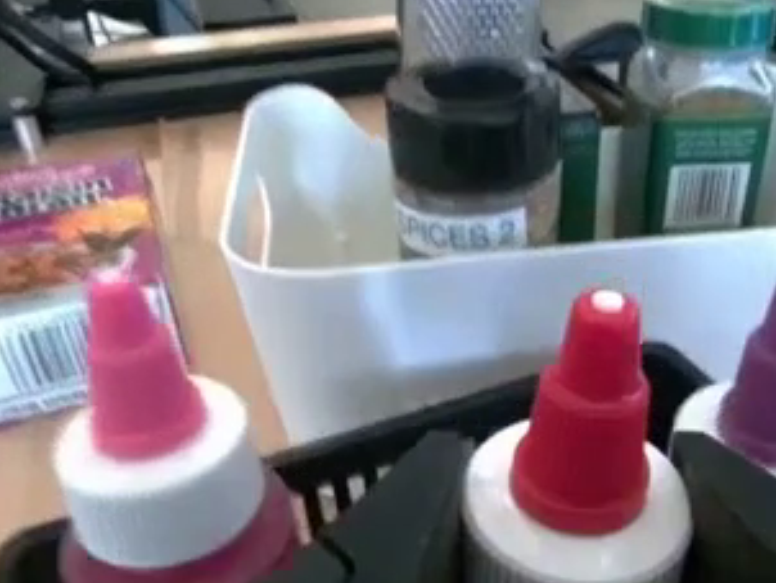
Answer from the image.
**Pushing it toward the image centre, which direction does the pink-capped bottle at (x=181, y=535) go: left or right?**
right

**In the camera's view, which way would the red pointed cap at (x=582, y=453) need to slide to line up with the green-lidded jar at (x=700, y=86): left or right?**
right

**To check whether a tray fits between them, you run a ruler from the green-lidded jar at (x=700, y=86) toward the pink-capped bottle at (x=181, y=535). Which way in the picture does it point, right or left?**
left

